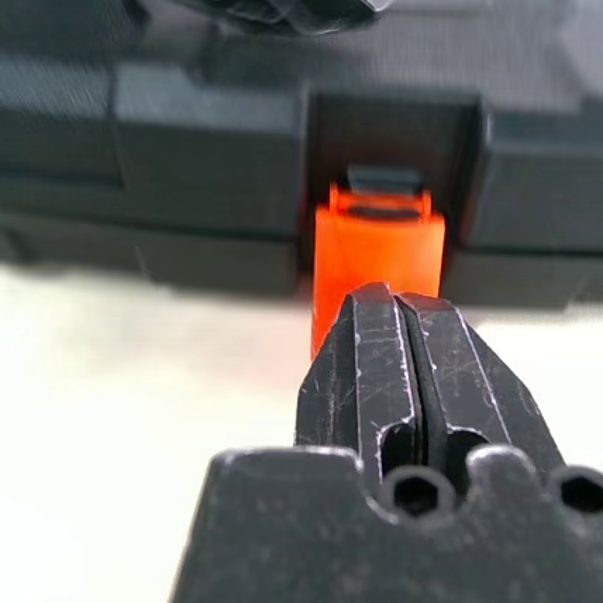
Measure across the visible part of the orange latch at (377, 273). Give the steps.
Real size: about 2.5 cm
Edge pixels: (314, 271), (438, 275)
Apparent size = sqrt((438 - 314)^2 + (275 - 271)^2) = 124 px
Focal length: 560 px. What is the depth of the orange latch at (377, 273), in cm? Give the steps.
Distance from the camera = focal length * real size / apparent size = 560 * 2.5 / 124 = 11.3 cm
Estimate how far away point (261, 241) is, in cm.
13.8
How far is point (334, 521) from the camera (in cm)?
4.7
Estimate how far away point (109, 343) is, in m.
0.143
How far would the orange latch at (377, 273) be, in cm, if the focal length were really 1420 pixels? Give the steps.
Distance from the camera = focal length * real size / apparent size = 1420 * 2.5 / 124 = 28.6 cm
